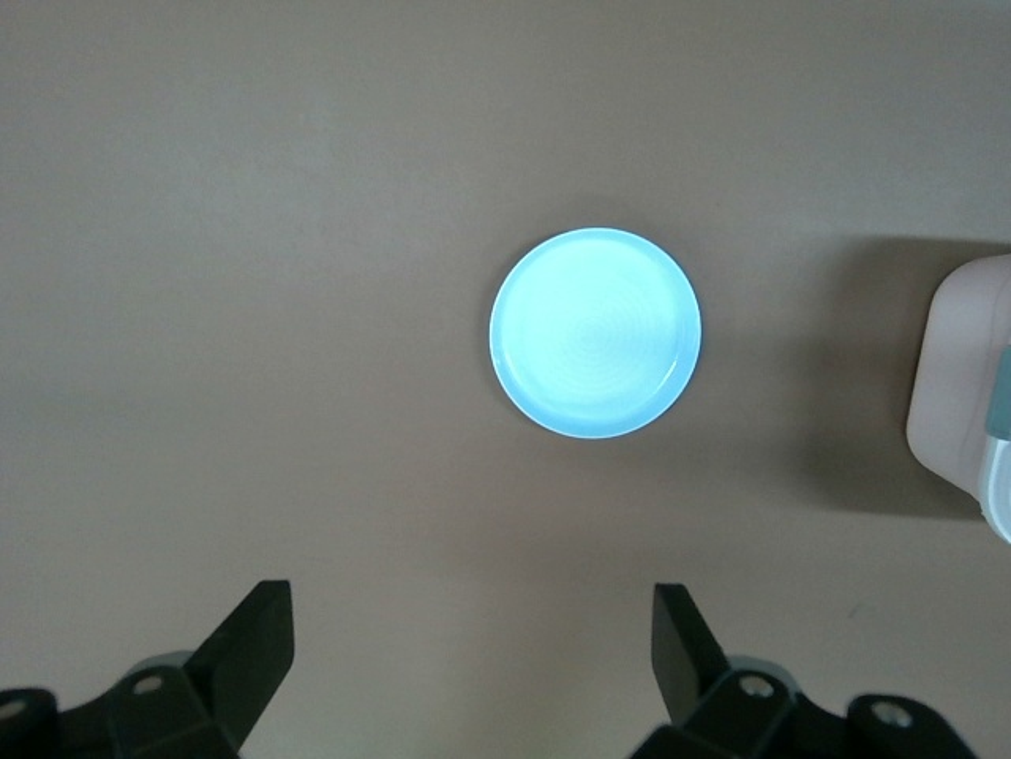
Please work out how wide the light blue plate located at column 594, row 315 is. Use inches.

7.3 in wide.

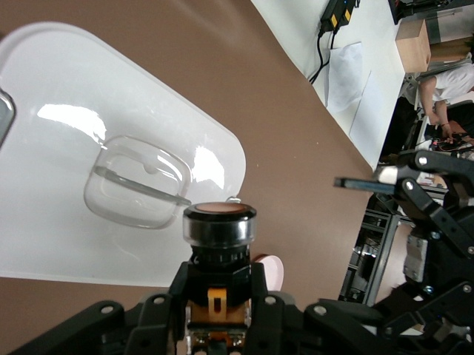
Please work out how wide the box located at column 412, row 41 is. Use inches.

5.7 in wide.

